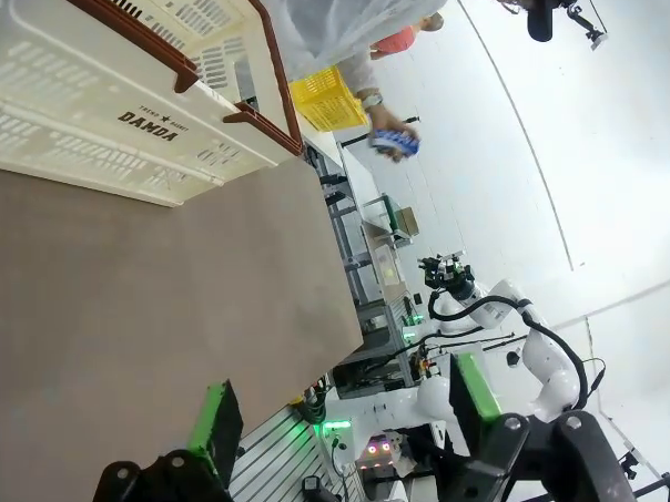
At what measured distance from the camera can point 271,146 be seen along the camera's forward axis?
17.47 inches

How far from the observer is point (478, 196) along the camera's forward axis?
387.4cm

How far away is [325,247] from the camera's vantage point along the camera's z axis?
125.4cm

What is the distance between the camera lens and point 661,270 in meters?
3.350

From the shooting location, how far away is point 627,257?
346.9cm

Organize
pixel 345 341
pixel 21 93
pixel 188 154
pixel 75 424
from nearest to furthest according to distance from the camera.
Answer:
1. pixel 21 93
2. pixel 75 424
3. pixel 188 154
4. pixel 345 341

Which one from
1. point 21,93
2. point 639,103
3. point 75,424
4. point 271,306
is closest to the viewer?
point 21,93

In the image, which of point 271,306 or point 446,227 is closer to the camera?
point 271,306

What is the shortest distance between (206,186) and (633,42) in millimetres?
5001

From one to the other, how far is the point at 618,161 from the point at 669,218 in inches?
35.31

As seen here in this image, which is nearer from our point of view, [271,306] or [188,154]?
[188,154]

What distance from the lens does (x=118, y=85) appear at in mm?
250

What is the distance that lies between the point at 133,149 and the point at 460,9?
4543mm

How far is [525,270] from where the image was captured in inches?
149.74

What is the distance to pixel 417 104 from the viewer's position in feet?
13.000

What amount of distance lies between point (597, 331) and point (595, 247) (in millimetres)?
900

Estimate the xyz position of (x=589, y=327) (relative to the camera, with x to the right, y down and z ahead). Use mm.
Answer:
(2700, 798, 3618)

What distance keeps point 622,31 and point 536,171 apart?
2133 millimetres

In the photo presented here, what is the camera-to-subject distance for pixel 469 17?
370.5 centimetres

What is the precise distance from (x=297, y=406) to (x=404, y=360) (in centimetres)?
177.3

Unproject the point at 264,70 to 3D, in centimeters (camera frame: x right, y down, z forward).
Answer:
(-9.3, -24.3, 49.7)

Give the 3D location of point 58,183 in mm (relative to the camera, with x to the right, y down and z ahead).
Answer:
(-293, -73, 353)
